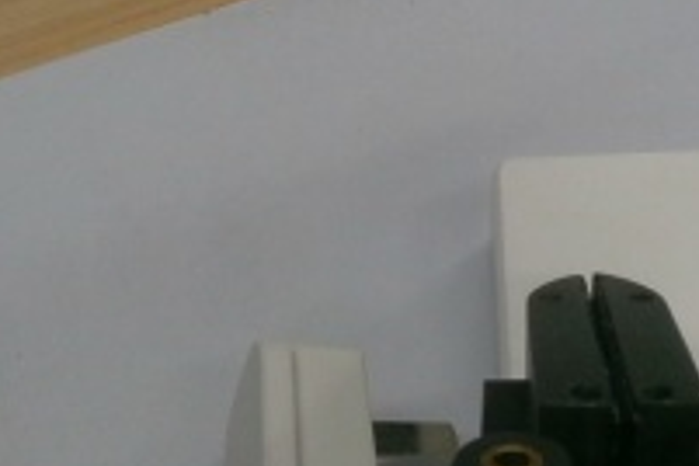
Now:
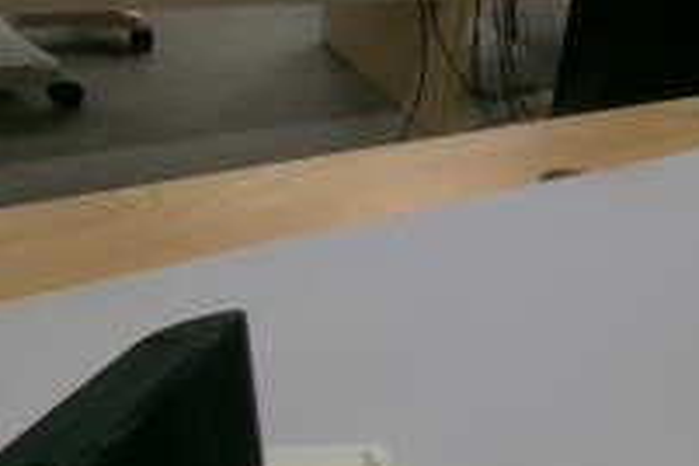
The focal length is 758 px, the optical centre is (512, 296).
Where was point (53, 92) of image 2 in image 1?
out of view
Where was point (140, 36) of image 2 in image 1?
out of view
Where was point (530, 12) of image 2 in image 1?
out of view
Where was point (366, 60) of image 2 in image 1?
out of view
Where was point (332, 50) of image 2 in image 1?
out of view
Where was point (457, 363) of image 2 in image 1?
out of view
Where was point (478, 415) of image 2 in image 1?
out of view
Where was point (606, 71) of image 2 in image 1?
out of view
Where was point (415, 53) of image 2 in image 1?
out of view
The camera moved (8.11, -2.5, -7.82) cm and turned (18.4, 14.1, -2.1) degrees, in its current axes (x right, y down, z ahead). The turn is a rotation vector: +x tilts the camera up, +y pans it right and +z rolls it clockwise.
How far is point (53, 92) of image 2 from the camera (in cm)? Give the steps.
In image 1: out of view, so can't triangulate
Estimated depth ~ 149.1 cm
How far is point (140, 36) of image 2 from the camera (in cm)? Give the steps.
In image 1: out of view, so can't triangulate
Estimated depth ~ 176.8 cm
